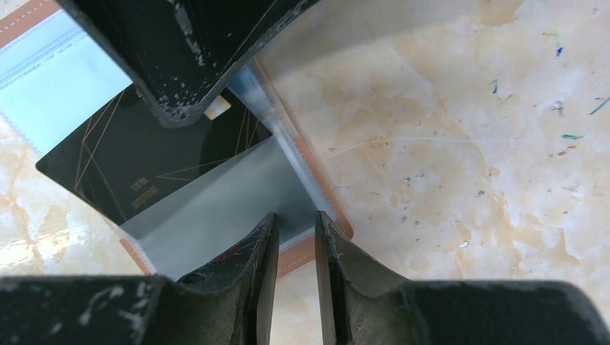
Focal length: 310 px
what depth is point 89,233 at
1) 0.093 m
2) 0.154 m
2)
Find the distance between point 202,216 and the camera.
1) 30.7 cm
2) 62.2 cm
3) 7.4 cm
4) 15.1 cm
4)
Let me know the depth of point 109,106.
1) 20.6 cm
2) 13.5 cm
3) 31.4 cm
2)
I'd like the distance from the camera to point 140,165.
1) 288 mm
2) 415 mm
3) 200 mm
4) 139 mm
4)
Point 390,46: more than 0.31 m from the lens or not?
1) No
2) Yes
1)
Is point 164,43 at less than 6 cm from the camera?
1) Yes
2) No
2)
